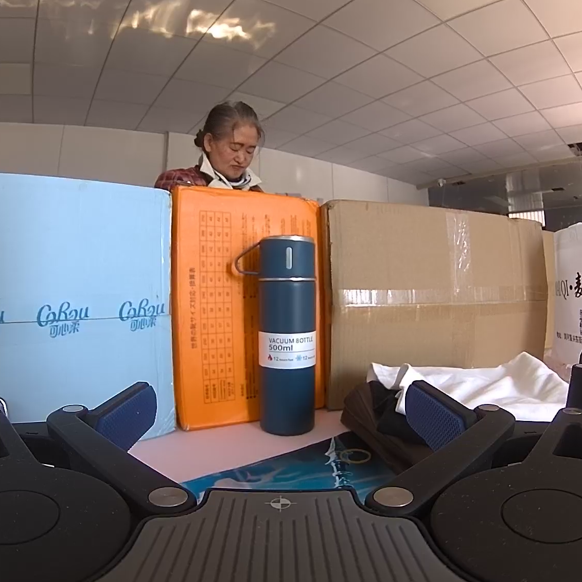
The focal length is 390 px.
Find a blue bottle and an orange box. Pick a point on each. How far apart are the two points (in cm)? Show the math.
Blue bottle: pixel (286, 336), depth ≈ 43.2 cm
Orange box: pixel (225, 307), depth ≈ 46.3 cm
Difference across the image ≈ 8.0 cm
Depth difference = 46.3 − 43.2 = 3.1 cm
Total distance = √(difference across the image² + depth difference²) = √(8.0² + 3.1²) = 8.6 cm
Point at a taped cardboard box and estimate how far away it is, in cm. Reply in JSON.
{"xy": [436, 297], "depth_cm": 53.4}
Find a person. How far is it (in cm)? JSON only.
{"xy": [232, 153], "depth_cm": 91.7}
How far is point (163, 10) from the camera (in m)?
1.739
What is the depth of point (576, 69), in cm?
195.2
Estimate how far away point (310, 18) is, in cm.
193.2
